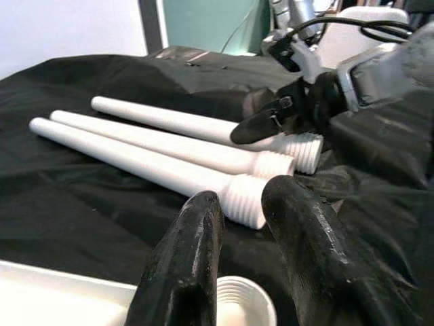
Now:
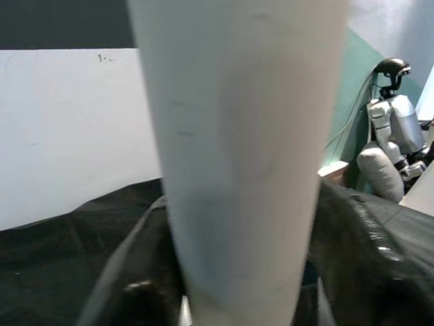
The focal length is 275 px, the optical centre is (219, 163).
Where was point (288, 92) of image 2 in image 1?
out of view
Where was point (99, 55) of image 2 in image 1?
out of view
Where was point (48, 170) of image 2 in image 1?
out of view
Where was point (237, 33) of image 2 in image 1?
out of view
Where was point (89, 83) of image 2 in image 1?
out of view
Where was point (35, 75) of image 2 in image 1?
out of view
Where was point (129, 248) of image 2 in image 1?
on the gripper
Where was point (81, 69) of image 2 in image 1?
out of view
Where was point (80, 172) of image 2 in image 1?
out of view
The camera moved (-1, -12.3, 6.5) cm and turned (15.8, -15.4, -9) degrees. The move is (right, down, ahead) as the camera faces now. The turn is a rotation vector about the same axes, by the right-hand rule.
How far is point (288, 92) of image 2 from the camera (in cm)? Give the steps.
Match in image 1: out of view, so can't triangulate
Depth by eye ≈ 5.1 cm
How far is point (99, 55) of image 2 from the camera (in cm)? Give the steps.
Match in image 1: out of view, so can't triangulate
Depth by eye ≈ 47.9 cm
